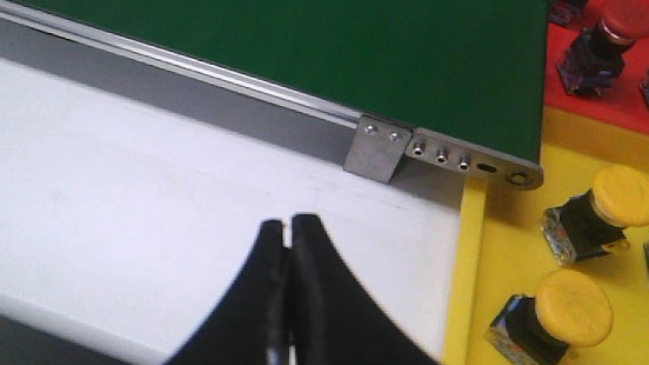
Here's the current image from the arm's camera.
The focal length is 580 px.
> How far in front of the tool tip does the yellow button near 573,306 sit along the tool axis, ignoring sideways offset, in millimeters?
140 millimeters
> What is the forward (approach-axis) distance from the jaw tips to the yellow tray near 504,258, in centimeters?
22.5 centimeters
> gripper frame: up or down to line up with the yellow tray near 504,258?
down
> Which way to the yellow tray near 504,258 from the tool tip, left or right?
right
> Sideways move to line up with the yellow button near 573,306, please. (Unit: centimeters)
right: 13.9 centimeters
